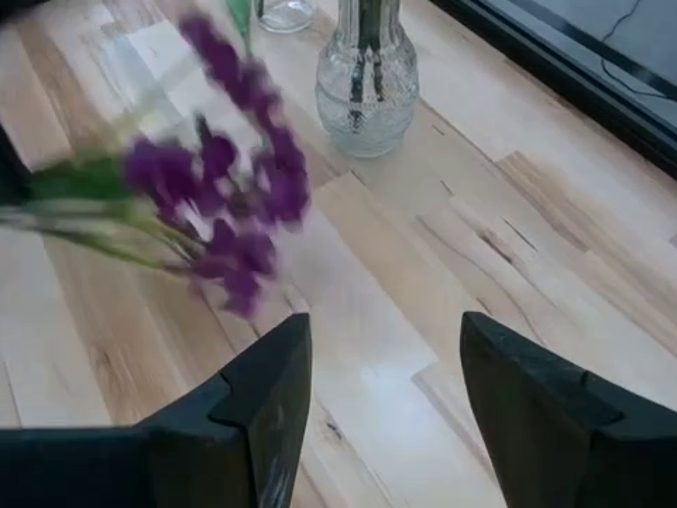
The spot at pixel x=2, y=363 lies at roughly 0.28 meters from the camera.
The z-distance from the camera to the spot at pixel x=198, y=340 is 0.28 meters.
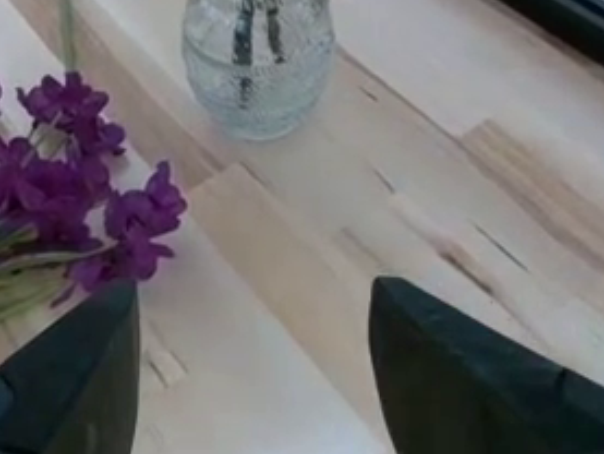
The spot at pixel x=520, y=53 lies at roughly 0.41 meters from the camera.
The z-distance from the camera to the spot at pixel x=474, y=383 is 0.08 meters.
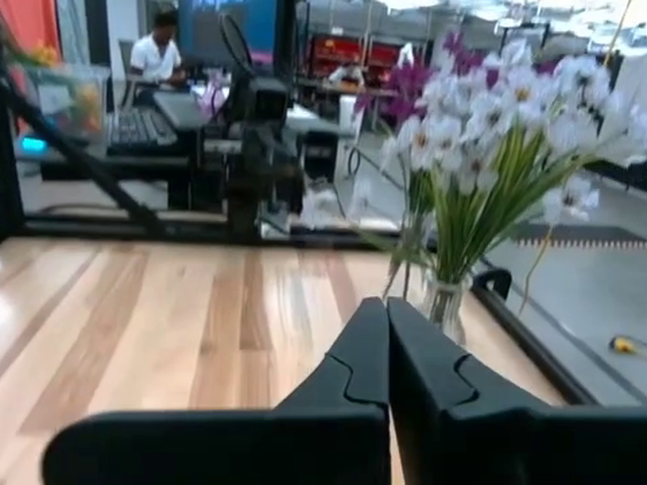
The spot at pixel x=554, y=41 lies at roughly 4.36 meters from the camera.
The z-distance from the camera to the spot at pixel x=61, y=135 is 0.67 meters.
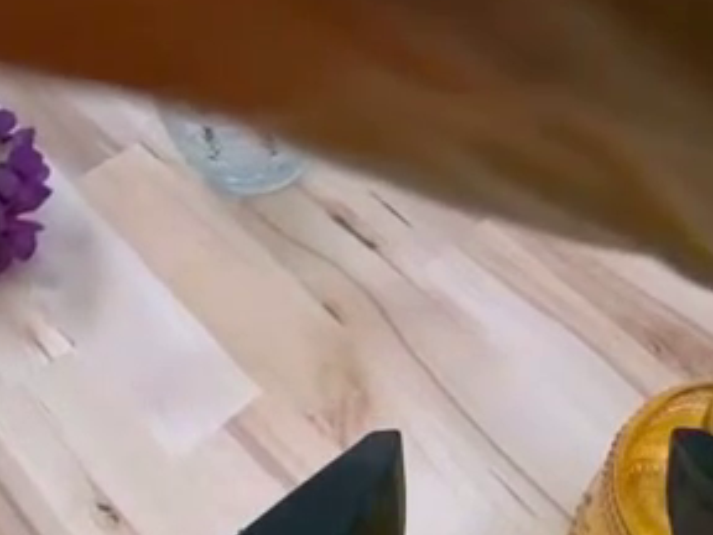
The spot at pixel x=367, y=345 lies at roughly 0.35 meters from the camera.
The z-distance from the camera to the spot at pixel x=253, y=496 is 0.31 meters.
